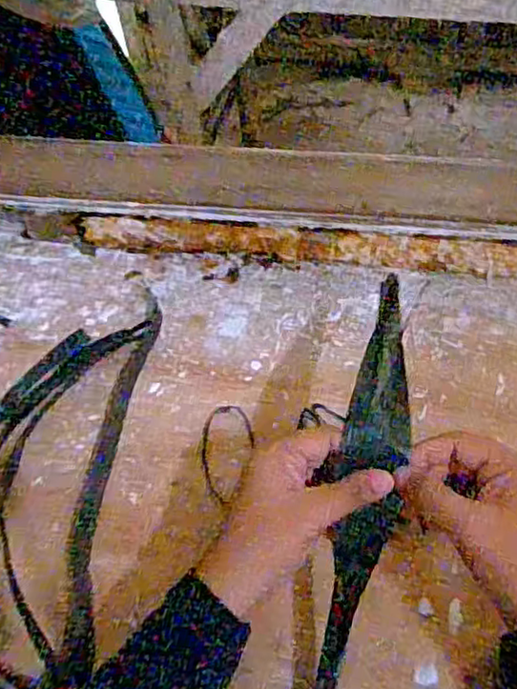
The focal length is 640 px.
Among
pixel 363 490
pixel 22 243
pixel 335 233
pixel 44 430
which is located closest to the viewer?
pixel 363 490

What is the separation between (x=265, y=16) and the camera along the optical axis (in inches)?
54.34

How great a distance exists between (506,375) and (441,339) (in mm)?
64

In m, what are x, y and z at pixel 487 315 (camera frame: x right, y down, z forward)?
(0.212, -0.028, 0.573)

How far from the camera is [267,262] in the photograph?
0.645m

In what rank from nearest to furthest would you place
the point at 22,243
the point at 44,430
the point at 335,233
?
the point at 44,430, the point at 335,233, the point at 22,243

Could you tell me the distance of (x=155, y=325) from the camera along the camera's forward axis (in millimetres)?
604

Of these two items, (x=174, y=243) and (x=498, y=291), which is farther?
(x=174, y=243)

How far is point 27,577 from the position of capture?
1.493ft

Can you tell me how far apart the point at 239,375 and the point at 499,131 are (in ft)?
1.751

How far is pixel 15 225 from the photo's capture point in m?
0.708

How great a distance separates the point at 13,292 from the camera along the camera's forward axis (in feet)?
2.162

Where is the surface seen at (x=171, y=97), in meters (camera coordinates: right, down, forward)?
(-0.208, -0.595, 1.499)

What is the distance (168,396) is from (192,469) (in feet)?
0.241

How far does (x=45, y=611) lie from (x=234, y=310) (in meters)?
0.282

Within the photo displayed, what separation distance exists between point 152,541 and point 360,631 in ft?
0.500

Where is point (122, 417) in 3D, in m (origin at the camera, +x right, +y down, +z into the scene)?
(-0.107, 0.055, 0.542)

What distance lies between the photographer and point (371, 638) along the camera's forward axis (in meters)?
0.398

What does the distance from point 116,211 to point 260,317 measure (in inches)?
7.35

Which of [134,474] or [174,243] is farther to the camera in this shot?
[174,243]

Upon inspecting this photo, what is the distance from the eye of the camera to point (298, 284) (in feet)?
2.052

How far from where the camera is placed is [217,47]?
1.441m
